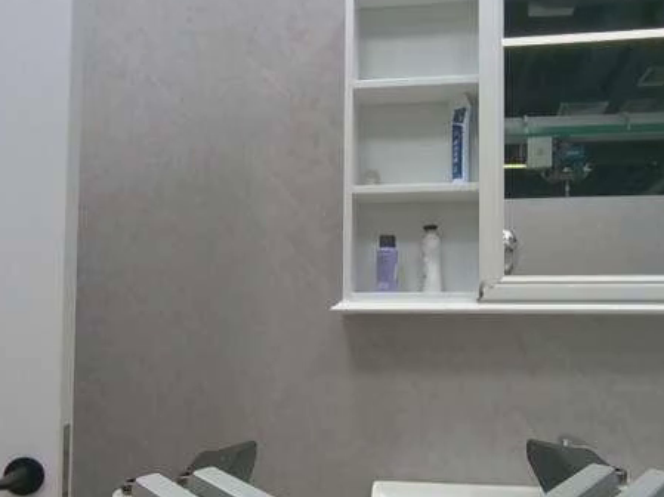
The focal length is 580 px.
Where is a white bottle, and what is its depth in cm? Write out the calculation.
Position in the image: (431, 274)
Edges: (431, 225), (431, 292)
Size in pixels = 292 - 225 = 67 px
Real size ≈ 13.7 cm
Distance from the camera = focal length * real size / size in pixels = 580 * 13.7 / 67 = 118.6 cm
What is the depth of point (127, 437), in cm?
132.6
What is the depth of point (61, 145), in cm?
79.5
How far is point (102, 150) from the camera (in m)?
1.343
